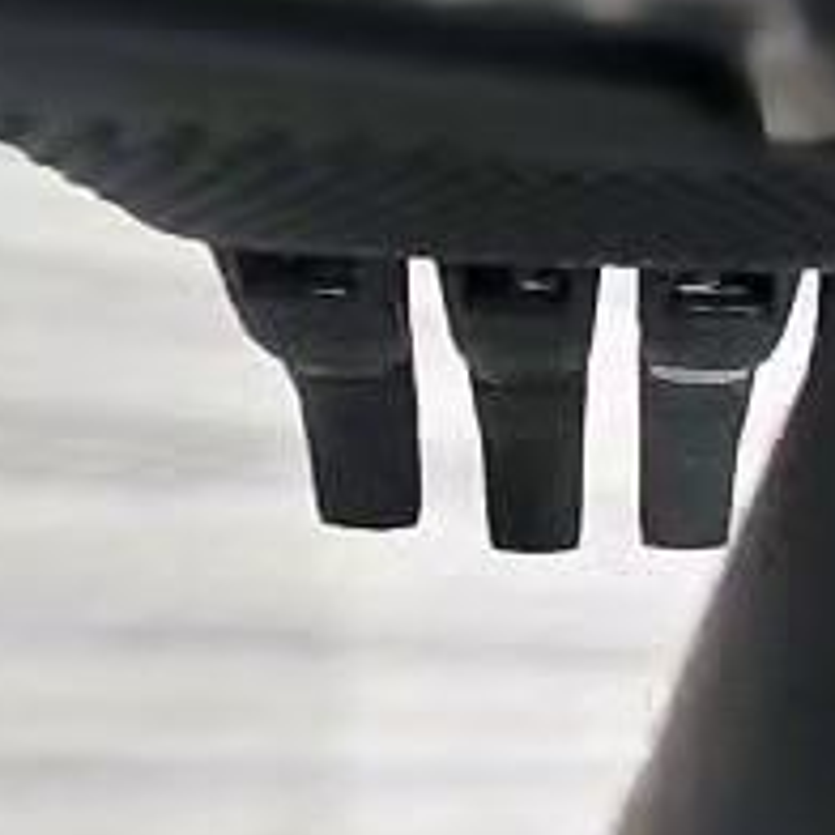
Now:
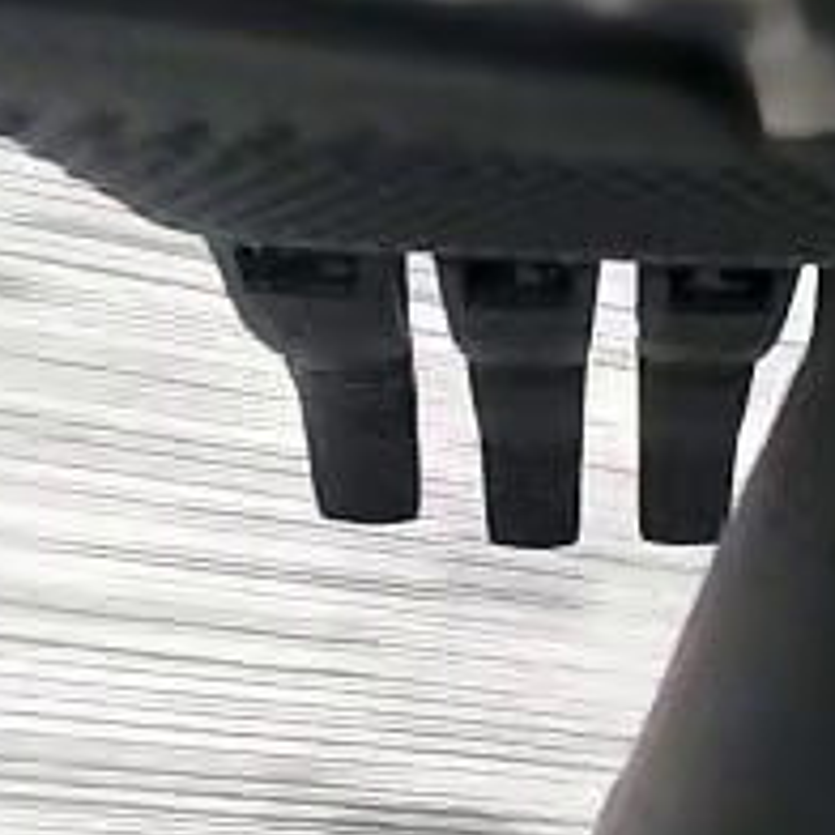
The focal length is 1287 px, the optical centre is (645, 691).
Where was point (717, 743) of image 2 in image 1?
on the gripper
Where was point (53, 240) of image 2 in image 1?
out of view
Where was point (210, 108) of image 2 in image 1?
on the gripper
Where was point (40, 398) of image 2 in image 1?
hidden
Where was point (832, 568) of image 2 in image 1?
on the gripper
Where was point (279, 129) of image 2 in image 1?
on the gripper
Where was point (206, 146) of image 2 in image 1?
on the gripper
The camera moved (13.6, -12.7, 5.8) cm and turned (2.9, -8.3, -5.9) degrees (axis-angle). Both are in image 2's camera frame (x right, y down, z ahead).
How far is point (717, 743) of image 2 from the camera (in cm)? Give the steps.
Match in image 1: it moves with the camera, so can't triangulate
Depth by eye ≈ 6.7 cm
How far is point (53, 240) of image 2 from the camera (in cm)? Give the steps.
Match in image 1: out of view, so can't triangulate
Depth by eye ≈ 51.5 cm
